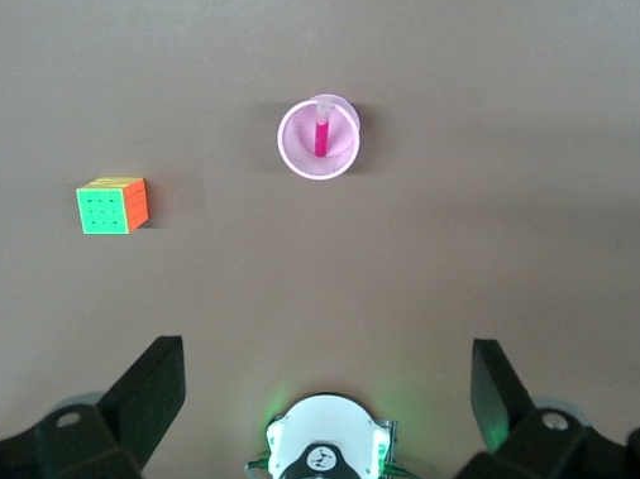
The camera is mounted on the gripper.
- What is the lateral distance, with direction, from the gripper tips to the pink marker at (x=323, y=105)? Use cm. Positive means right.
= -3.1
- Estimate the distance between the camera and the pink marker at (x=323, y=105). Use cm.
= 54.8
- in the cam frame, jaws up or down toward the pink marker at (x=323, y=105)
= up
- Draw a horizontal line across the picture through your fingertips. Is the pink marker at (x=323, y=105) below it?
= no
